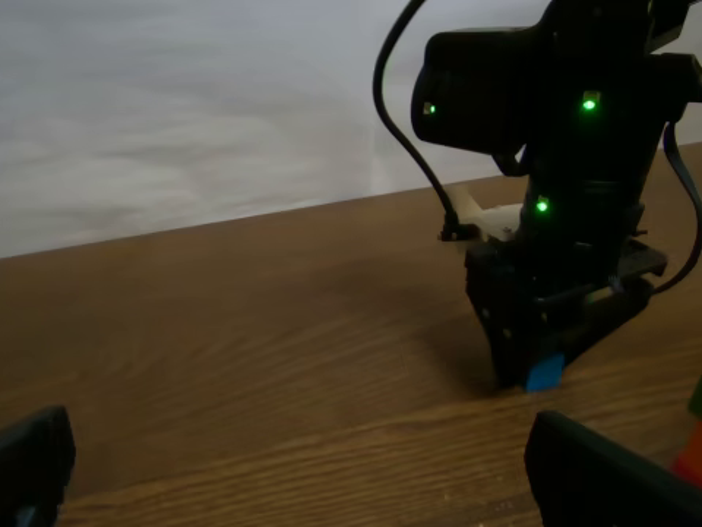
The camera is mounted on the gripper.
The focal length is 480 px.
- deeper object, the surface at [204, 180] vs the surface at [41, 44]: surface at [204, 180]
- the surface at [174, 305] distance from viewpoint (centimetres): 45.3
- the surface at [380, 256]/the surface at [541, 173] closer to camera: surface at [541, 173]
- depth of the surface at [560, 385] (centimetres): 35.5
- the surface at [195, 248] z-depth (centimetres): 56.0
